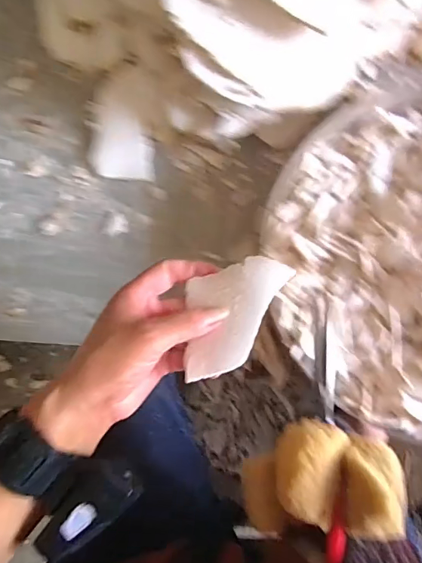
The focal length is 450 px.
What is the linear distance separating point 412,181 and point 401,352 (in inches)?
6.05

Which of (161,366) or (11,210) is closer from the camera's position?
(161,366)

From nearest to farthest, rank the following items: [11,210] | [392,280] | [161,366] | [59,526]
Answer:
[59,526], [161,366], [392,280], [11,210]

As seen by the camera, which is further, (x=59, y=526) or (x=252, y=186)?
(x=252, y=186)

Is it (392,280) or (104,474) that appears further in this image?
(392,280)

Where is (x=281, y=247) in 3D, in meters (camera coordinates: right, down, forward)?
(0.063, -0.030, 0.402)

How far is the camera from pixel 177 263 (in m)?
0.340

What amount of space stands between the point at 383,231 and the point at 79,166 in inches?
11.95

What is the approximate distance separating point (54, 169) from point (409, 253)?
0.352 metres

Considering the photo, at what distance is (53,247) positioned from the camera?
1.508ft

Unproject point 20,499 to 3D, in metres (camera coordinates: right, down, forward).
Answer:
(-0.118, 0.136, 0.275)

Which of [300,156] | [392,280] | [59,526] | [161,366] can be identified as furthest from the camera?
[300,156]

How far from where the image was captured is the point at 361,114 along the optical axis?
1.397 feet

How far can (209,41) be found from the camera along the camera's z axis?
0.367 metres

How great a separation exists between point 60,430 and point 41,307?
19.9cm

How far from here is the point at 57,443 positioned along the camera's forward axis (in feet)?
0.910

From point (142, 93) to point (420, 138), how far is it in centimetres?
27.4

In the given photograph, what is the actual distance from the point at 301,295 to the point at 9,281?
28.8 cm

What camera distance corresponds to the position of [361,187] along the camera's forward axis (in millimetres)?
412

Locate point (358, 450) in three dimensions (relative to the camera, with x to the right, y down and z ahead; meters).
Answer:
(0.093, 0.106, 0.272)

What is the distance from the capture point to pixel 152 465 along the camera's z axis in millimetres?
497

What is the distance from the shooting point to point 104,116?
475mm

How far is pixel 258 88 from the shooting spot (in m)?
0.370
